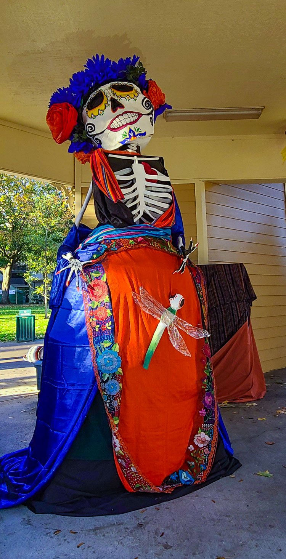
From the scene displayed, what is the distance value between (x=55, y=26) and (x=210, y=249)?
2459mm

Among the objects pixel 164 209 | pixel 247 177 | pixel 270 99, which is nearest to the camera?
pixel 164 209

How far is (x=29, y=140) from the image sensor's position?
3.72 meters

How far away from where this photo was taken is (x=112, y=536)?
5.11 ft

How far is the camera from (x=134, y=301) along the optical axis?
6.05 ft

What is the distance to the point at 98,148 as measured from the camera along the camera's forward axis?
87.7 inches

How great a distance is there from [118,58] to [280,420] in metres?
3.02

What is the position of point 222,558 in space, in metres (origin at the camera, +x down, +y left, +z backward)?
(1.02, -0.29, -1.42)

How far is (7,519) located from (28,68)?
9.28ft

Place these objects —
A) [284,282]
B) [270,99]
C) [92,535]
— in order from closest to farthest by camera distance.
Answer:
1. [92,535]
2. [270,99]
3. [284,282]

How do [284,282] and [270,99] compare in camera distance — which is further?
[284,282]

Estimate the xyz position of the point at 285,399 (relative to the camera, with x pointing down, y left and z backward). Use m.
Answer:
(1.14, -1.36, -3.70)

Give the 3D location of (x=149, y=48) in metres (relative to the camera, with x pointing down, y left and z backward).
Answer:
(-1.57, -0.05, -2.64)

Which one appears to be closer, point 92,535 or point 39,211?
point 92,535

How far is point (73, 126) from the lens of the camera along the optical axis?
2.25m

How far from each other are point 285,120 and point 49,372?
325 centimetres

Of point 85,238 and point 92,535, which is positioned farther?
point 85,238

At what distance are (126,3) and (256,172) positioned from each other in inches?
86.0

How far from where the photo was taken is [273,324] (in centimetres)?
485

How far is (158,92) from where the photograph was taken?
2.32 metres

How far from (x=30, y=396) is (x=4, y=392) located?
14.9 inches

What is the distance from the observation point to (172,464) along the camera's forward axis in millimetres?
1864

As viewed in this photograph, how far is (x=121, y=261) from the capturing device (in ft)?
6.28
